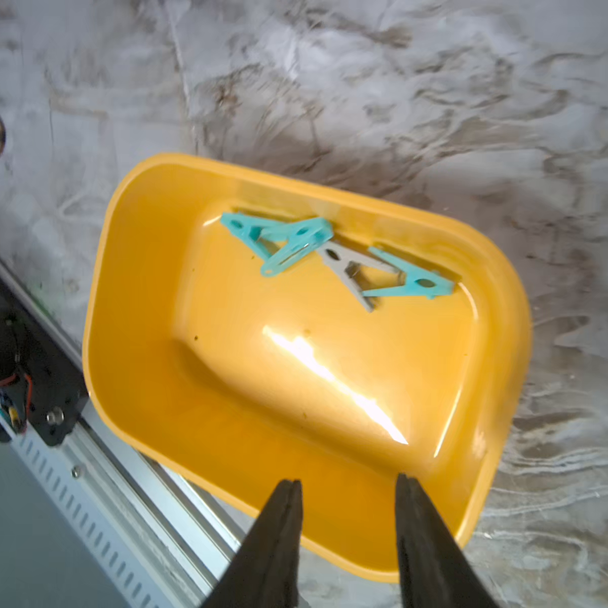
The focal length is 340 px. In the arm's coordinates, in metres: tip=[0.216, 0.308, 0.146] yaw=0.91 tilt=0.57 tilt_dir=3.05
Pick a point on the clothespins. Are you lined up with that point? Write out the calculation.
Clothespins: pixel (313, 231)
Where the gripper would land: (418, 391)
Gap right in the picture: about -0.060 m
Gap up in the picture: about 0.092 m
Picture right, in the arm's axes = (cos(yaw), sin(yaw)) = (cos(0.91), sin(0.91)) = (0.614, 0.790)
Picture up, in the arm's axes = (-sin(yaw), cos(yaw)) = (-0.790, 0.614)
Move = gap right * picture right + gap up * picture up = -0.060 * (0.614, 0.790) + 0.092 * (-0.790, 0.614) = (-0.110, 0.009) m
New position = tip + move = (0.216, 0.308) + (-0.110, 0.009) = (0.106, 0.317) m
Length of the move = sqrt((-0.110)^2 + 0.009^2) = 0.110 m
Lined up (within 0.02 m)? 0.110 >= 0.02, so no
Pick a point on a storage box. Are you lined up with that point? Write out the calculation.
Storage box: pixel (101, 315)
Where the gripper would land: (418, 391)
Gap right in the picture: about -0.191 m
Gap up in the picture: about 0.043 m
Picture right, in the arm's axes = (cos(yaw), sin(yaw)) = (cos(0.91), sin(0.91)) = (0.614, 0.790)
Picture up, in the arm's axes = (-sin(yaw), cos(yaw)) = (-0.790, 0.614)
Move = gap right * picture right + gap up * picture up = -0.191 * (0.614, 0.790) + 0.043 * (-0.790, 0.614) = (-0.151, -0.124) m
New position = tip + move = (0.216, 0.308) + (-0.151, -0.124) = (0.065, 0.184) m
Length of the move = sqrt((-0.151)^2 + (-0.124)^2) = 0.195 m
Lined up (within 0.02 m)? 0.195 >= 0.02, so no
